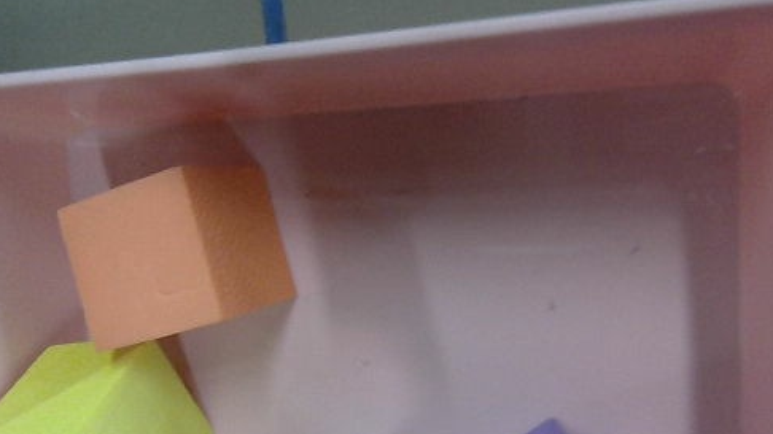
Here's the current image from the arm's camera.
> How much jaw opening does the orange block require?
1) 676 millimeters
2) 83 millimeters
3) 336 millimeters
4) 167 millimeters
2
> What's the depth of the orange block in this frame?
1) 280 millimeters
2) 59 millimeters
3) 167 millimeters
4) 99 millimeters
1
